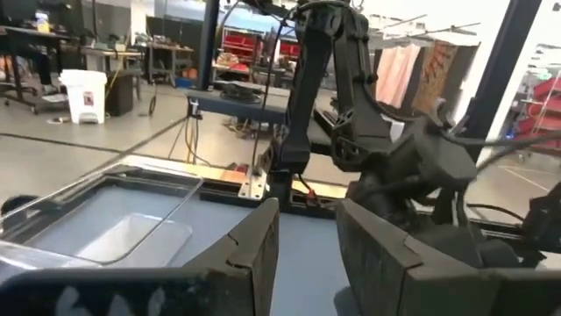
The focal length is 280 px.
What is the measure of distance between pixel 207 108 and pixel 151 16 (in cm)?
459.2

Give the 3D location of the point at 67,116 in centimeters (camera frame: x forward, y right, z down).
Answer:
(347.6, -267.5, -55.1)

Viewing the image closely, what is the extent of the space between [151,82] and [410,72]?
14.050ft

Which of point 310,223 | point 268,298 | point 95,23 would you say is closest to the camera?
point 268,298

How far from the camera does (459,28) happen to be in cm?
383.0

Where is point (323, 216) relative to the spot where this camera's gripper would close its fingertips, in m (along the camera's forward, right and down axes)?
(0.495, 0.075, 0.099)

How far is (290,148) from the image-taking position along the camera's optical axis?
1.836ft

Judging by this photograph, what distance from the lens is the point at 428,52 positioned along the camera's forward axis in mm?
3958

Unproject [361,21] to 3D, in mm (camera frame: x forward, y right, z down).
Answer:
(385, 107, -190)

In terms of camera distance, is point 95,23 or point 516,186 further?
point 95,23

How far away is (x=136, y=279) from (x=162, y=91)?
18.601 feet

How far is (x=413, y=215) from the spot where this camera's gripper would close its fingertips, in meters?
0.228

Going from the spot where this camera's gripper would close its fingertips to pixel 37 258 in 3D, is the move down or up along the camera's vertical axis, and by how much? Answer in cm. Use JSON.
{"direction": "down", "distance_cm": 7.0}

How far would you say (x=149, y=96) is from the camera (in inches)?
192.28

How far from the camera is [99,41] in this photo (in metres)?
4.128

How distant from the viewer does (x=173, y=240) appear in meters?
0.461

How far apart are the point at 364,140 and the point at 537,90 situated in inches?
159.84

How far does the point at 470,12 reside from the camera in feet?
12.308

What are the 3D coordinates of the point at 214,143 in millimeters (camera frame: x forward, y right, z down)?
(3326, -804, -203)

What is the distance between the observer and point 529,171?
399.8cm

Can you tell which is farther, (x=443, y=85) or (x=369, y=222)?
(x=443, y=85)

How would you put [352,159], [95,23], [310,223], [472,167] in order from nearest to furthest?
[472,167]
[352,159]
[310,223]
[95,23]

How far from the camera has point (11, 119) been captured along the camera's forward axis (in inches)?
120.69

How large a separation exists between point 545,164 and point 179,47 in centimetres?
592.0

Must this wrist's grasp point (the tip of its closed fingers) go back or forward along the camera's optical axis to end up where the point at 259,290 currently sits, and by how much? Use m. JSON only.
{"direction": "back", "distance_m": 0.044}

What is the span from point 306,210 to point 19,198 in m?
0.503

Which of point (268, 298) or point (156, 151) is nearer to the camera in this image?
point (268, 298)
